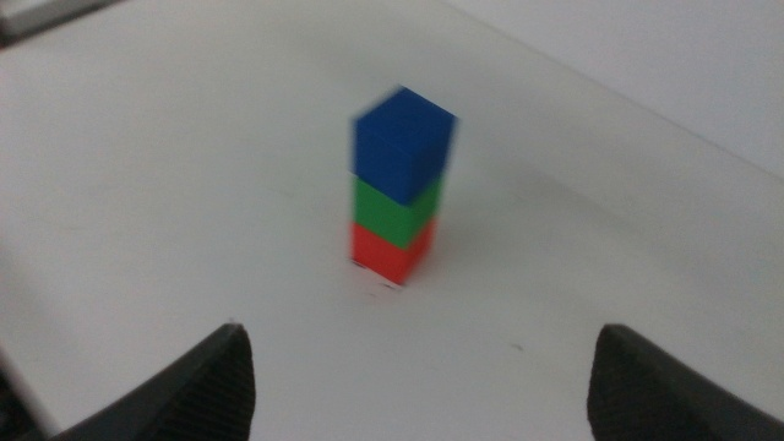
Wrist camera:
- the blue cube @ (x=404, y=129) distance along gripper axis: 10.1 inches
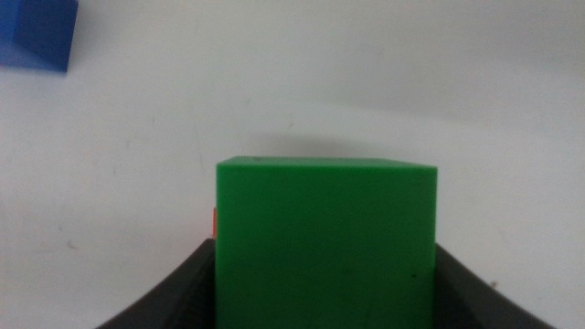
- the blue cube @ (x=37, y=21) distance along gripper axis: 5.1 inches
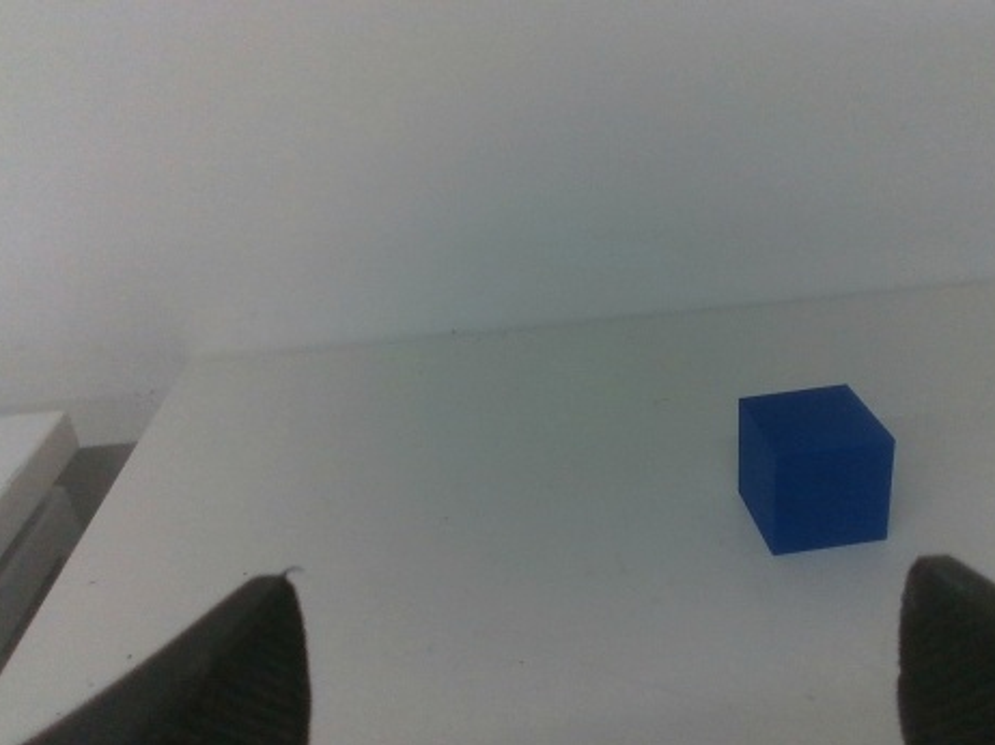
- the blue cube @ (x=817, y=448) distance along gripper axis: 9.8 inches
